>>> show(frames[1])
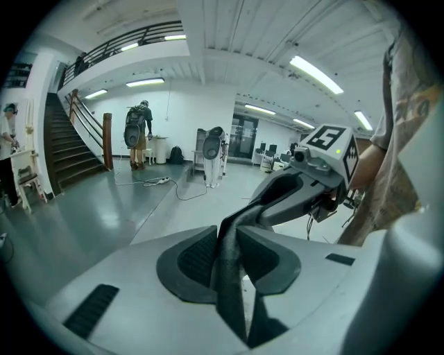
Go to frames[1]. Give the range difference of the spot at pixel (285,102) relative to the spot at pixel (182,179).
3.2 feet.
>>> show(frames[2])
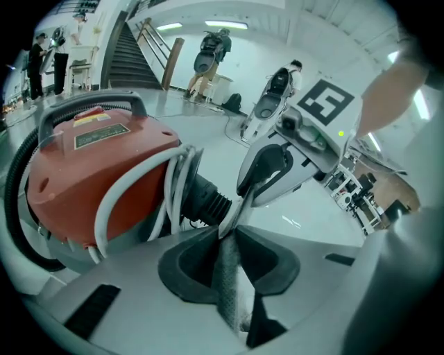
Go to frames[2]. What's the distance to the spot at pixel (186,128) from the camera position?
2.5 feet.
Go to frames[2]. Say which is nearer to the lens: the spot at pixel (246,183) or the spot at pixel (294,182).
The spot at pixel (294,182).
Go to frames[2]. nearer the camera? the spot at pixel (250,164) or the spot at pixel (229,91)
The spot at pixel (250,164).
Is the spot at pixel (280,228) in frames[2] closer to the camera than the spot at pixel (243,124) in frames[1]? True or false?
True.
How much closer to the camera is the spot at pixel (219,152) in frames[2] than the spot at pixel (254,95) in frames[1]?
6.6 feet.
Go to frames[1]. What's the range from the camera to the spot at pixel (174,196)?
5.4 feet.
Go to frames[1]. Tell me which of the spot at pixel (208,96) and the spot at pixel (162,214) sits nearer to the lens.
The spot at pixel (162,214).
